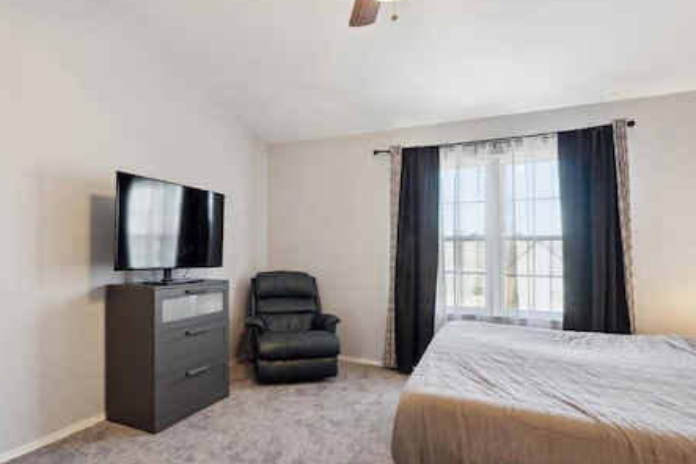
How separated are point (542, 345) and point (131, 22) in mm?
3731

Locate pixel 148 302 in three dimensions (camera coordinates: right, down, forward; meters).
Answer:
(-1.36, 0.48, 2.40)

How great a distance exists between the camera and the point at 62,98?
2334 mm

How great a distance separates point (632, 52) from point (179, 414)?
413 cm

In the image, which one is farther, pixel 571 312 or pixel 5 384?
pixel 571 312

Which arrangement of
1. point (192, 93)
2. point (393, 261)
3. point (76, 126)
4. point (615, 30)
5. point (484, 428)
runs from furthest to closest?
point (393, 261), point (192, 93), point (615, 30), point (76, 126), point (484, 428)

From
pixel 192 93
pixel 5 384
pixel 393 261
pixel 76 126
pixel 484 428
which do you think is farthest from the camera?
pixel 393 261

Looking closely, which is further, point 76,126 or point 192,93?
point 192,93

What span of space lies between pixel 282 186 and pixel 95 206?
7.76ft

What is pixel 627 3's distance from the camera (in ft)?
8.66

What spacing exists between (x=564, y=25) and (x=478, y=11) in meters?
0.60

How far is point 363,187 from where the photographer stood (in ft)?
14.2

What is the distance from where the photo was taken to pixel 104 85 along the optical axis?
8.64 feet

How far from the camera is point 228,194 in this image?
3974 mm

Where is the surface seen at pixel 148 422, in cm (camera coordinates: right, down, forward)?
(-135, 129, 236)

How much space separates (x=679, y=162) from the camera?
11.6 feet

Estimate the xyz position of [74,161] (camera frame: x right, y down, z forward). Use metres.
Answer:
(-1.88, -0.48, 2.40)

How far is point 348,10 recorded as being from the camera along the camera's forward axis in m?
2.70

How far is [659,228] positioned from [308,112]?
3.25 m

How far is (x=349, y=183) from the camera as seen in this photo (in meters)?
4.40

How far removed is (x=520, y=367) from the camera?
1.97 m

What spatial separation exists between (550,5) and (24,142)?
3.36m

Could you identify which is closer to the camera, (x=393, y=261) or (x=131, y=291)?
(x=131, y=291)
